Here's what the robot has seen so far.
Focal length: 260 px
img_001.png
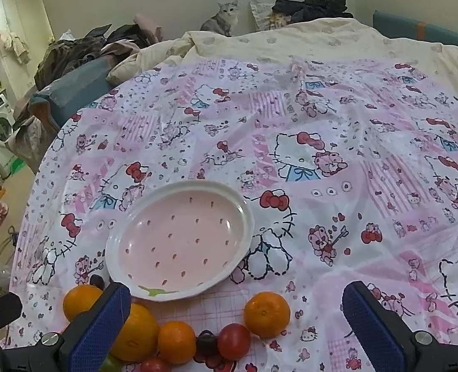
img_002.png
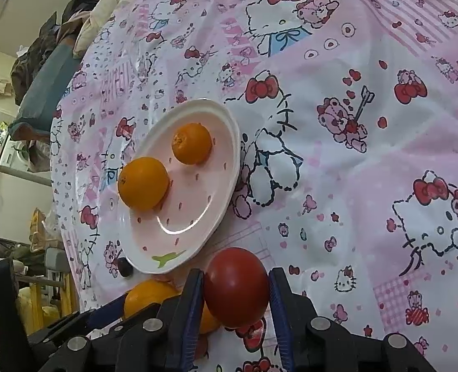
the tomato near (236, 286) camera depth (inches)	4
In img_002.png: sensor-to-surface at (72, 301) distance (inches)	48
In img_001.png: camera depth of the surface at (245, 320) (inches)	9
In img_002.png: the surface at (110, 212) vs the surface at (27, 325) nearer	surface at (110, 212)
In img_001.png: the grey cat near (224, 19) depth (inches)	50
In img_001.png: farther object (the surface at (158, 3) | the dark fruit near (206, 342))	surface at (158, 3)
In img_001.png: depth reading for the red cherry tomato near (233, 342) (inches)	8
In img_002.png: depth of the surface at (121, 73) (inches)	20
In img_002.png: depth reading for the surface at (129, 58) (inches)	20
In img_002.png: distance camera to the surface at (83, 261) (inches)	14
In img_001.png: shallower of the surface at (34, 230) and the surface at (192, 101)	surface at (34, 230)
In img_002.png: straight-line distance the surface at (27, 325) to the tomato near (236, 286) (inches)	76
